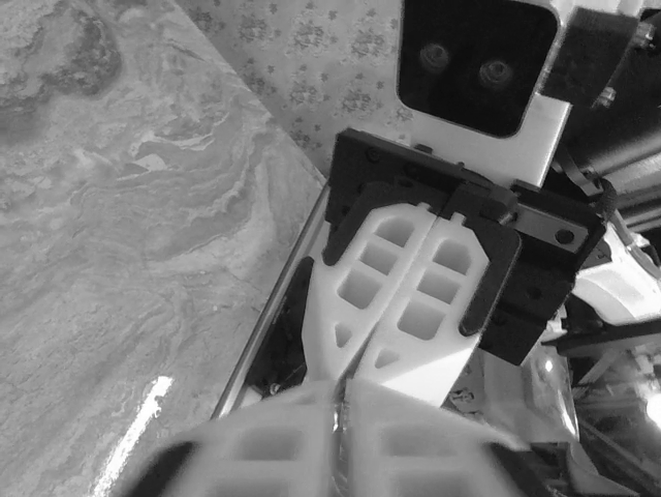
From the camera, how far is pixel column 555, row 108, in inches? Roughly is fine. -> 5 inches from the camera.
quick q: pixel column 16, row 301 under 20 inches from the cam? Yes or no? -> yes
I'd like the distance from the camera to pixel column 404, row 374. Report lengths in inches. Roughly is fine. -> 4 inches, roughly.
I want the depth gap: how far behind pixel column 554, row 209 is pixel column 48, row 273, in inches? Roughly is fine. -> About 7 inches.
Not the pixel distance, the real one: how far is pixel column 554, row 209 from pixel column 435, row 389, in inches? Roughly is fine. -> Looks like 3 inches.
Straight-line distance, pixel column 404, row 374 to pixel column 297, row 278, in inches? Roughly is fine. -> 18 inches or so.
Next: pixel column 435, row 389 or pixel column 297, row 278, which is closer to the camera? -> Pixel column 435, row 389 is the nearer one.
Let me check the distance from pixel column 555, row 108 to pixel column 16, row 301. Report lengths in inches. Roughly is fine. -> approx 15 inches
